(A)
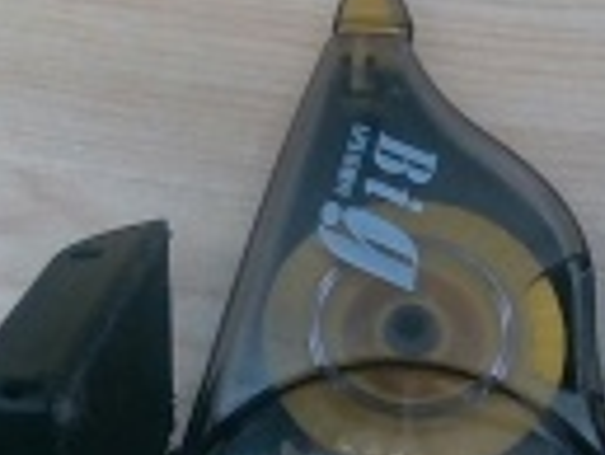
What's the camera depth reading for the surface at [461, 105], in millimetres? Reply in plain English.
132 millimetres from the camera.
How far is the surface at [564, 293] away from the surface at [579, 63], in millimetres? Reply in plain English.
About 42 millimetres, straight-line.
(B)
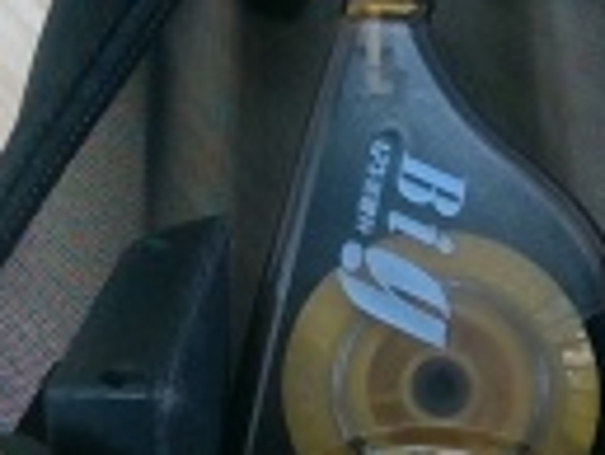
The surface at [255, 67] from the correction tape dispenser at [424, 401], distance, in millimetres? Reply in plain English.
Approximately 97 millimetres.
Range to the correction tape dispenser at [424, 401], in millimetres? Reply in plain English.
Around 92 millimetres.
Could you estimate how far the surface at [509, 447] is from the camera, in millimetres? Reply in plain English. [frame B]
About 91 millimetres.
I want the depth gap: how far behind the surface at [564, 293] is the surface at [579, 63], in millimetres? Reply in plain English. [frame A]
I'd say 30 millimetres.
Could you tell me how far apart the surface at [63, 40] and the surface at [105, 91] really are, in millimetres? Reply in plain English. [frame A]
Looks like 11 millimetres.
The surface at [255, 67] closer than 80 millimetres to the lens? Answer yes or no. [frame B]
No
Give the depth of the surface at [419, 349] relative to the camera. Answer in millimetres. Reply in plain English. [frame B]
About 93 millimetres from the camera.
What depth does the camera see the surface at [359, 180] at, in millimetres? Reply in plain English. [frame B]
Somewhere near 98 millimetres.
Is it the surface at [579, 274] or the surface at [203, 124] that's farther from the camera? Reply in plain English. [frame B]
The surface at [203, 124] is more distant.
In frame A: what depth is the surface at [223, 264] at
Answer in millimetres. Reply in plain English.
About 123 millimetres from the camera.
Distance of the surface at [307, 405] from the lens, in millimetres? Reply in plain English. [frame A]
Estimated at 100 millimetres.
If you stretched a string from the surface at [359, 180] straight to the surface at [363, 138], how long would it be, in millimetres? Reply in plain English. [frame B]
Somewhere around 4 millimetres.
